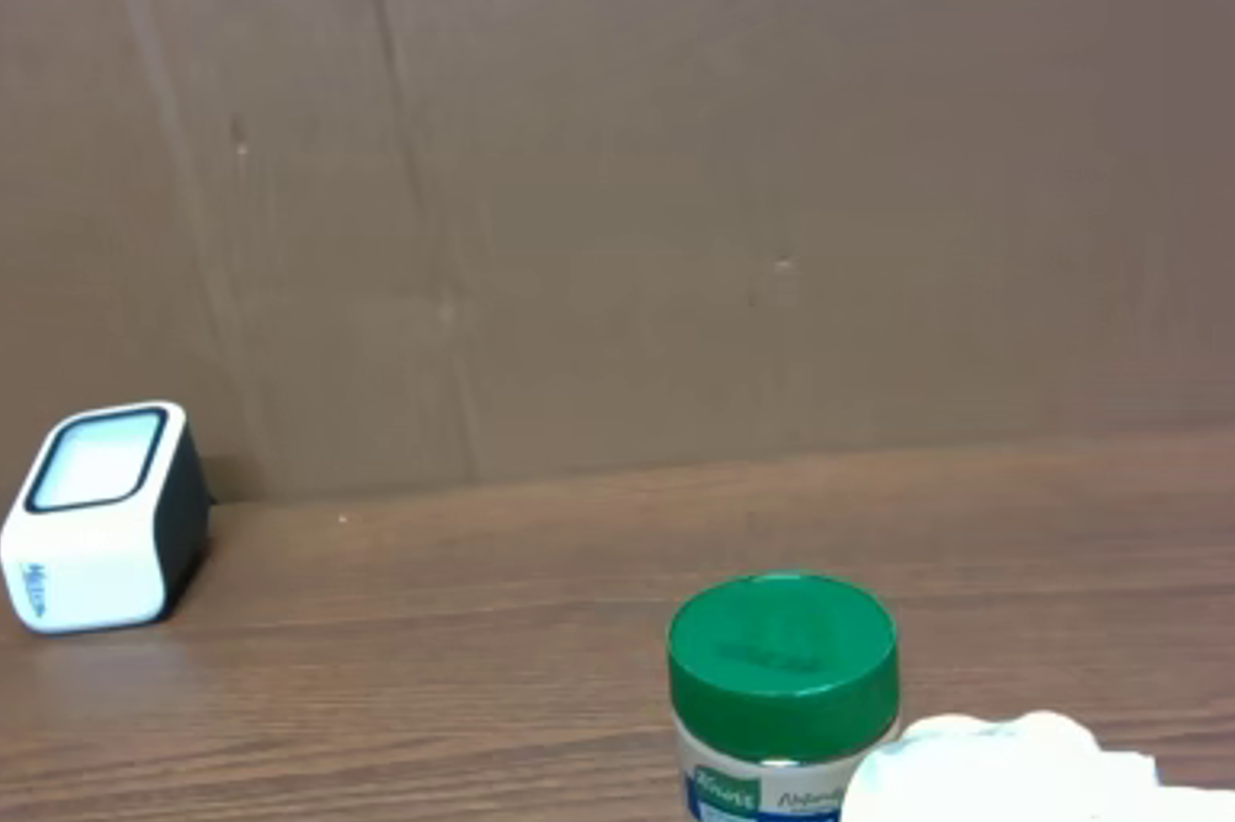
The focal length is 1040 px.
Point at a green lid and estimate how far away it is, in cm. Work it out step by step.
Position in the image: (782, 638)
Endpoints: (670, 666), (894, 666)
Size in the image = 894 - 670 = 224 px
Physical size: about 6.1 cm
Depth = focal length * physical size / size in the image = 1040 * 6.1 / 224 = 28.3 cm
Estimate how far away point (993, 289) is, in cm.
55.3
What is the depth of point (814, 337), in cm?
58.3
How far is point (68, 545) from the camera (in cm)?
55.2
